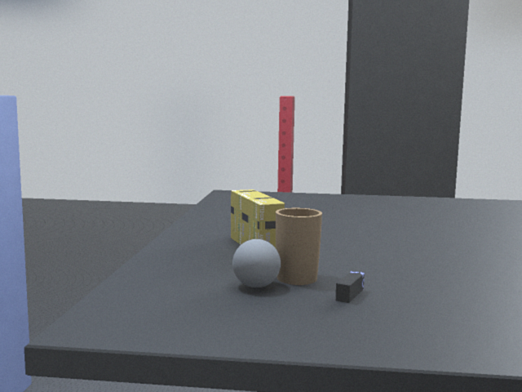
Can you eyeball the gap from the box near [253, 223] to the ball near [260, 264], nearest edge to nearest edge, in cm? 9.4 centimeters
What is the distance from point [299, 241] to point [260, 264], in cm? 6.0 centimeters
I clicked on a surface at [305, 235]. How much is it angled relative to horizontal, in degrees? 88 degrees
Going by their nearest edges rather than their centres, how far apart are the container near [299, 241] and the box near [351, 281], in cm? 4.4 centimeters
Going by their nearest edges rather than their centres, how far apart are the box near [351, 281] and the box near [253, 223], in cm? 15.5 centimeters
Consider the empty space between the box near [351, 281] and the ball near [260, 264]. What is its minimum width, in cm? 7.1 centimeters
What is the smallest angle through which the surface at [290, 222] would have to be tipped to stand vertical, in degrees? 1 degree
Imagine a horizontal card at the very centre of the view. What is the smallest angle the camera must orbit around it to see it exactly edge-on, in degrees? 10 degrees
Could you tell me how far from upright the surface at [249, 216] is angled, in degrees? 0 degrees
